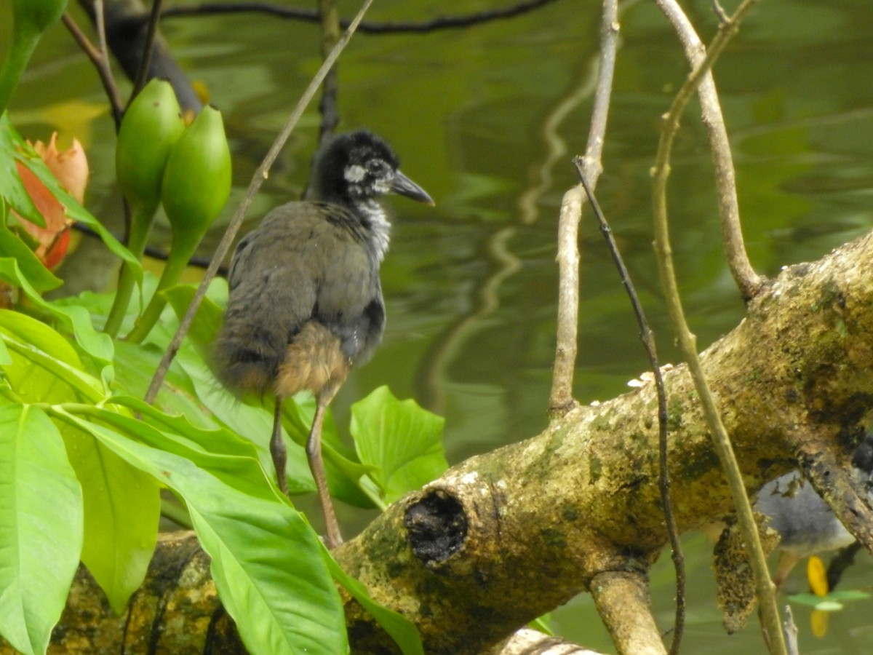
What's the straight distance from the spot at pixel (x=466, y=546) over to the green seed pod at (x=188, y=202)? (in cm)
The distance is about 22.0 cm.
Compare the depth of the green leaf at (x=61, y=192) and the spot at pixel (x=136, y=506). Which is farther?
The green leaf at (x=61, y=192) is farther.
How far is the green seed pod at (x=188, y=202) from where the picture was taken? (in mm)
I'd say 784 mm.
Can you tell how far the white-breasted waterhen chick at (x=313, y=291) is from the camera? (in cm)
Depth: 87.5 cm.
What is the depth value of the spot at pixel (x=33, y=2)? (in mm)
727 mm from the camera.
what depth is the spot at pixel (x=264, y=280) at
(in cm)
86.6 cm from the camera.
